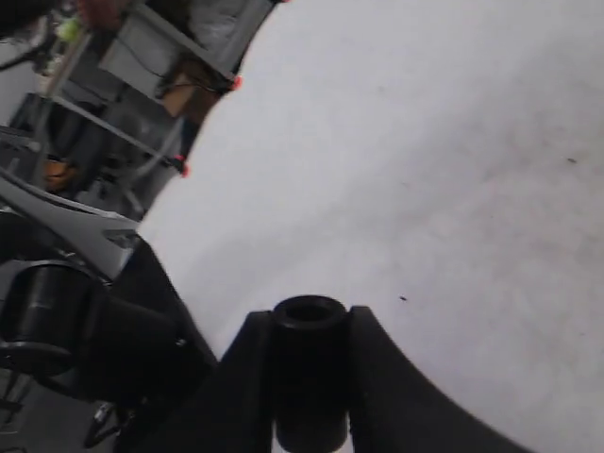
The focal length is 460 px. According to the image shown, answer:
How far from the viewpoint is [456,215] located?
0.315 meters

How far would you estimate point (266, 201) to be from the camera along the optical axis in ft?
1.608

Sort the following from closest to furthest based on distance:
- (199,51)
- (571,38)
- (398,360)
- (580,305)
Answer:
(398,360) < (580,305) < (571,38) < (199,51)

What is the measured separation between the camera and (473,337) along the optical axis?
27.0 cm

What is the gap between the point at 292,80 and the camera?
564 mm

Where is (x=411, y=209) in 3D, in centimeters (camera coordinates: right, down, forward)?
(7.9, 0.2, 34.5)

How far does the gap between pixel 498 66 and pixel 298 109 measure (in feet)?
0.769

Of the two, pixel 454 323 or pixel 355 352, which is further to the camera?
pixel 454 323

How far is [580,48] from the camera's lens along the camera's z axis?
1.000 feet

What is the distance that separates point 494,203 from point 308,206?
182 millimetres

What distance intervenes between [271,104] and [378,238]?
0.285 metres

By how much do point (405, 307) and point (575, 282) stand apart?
104 mm

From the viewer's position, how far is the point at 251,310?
42.3 cm

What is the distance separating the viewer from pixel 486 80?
34.9 cm

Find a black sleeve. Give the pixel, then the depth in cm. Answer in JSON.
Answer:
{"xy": [310, 362], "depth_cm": 10.4}

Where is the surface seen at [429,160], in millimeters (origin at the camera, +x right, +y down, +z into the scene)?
(95, -35, 353)

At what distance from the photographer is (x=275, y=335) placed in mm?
107

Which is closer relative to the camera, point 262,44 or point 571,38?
point 571,38
